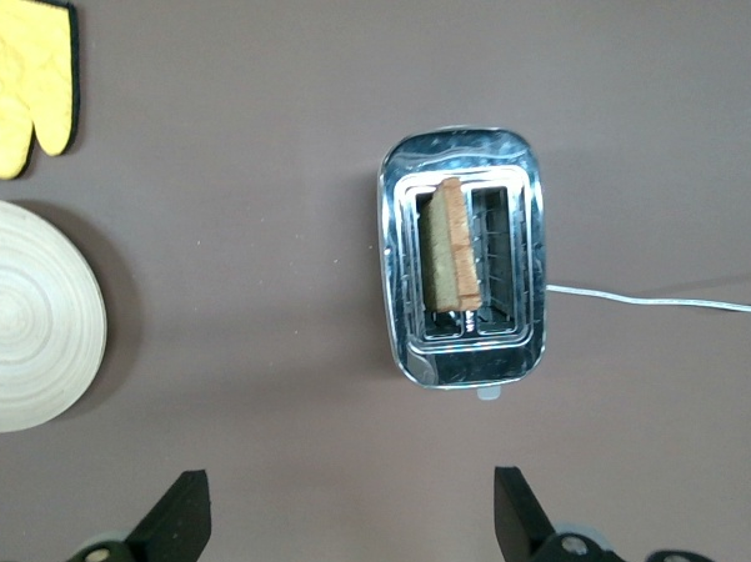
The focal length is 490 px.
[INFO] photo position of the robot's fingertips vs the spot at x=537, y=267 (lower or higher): lower
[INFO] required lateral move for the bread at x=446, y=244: right
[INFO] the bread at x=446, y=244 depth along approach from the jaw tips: 0.269 m
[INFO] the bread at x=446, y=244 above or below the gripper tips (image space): above
